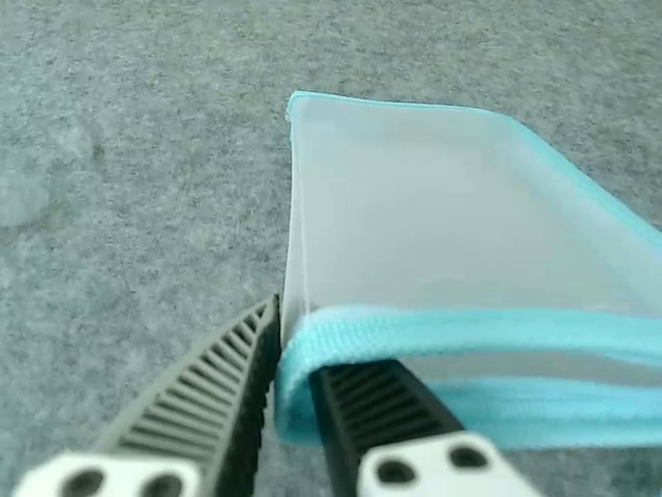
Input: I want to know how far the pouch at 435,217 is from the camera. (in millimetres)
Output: 219
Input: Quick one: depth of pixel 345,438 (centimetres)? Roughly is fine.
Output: 8
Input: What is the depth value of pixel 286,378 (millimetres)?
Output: 110
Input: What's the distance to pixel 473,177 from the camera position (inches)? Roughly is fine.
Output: 9
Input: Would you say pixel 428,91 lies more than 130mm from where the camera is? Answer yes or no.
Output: yes
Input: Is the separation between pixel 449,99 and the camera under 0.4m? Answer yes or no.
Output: yes
